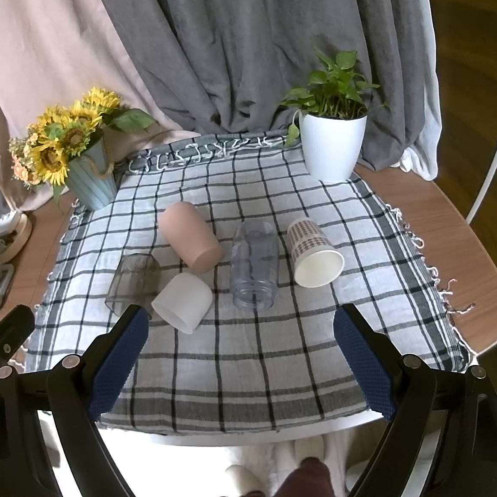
> If your gaze crosses the photo side to side and lands on the beige paper cup at (318, 262) earlier than the matte pink cup at (185, 229), which edge is it heading toward, right or left?
Left
> In a photo editor, should I drag the beige paper cup at (318, 262) left or right to bring it horizontally closer to the matte pink cup at (185, 229)?
Left
